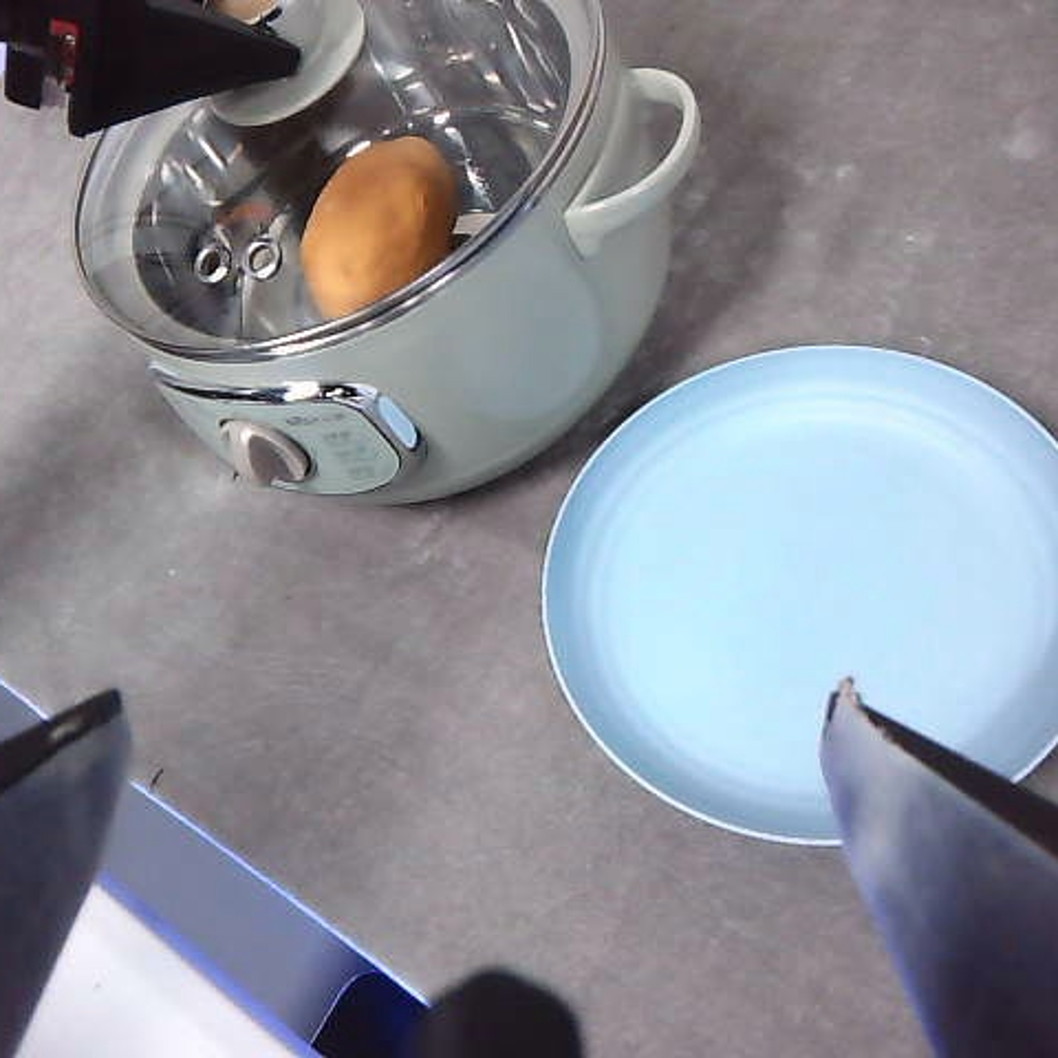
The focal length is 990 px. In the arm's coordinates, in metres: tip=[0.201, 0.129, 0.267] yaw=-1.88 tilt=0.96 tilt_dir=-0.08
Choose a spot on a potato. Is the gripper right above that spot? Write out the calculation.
Potato: at (380, 223)
Where the gripper would land: (709, 981)
Error right in the image ≈ -0.092 m
Error up in the image ≈ 0.285 m
Image right, in the arm's axes = (cos(yaw), sin(yaw)) = (cos(-1.88), sin(-1.88)) = (-0.304, -0.953)
Image up, in the arm's axes = (-sin(yaw), cos(yaw)) = (0.953, -0.304)
Move = error right * image right + error up * image up = -0.092 * (-0.304, -0.953) + 0.285 * (0.953, -0.304) = (0.300, 0.001) m
Target = tip + move = (0.201, 0.129) + (0.300, 0.001) = (0.501, 0.130) m
Distance to move = sqrt(0.300^2 + 0.001^2) = 0.300 m
Lined up (within 0.02 m)? 0.300 >= 0.02, so no
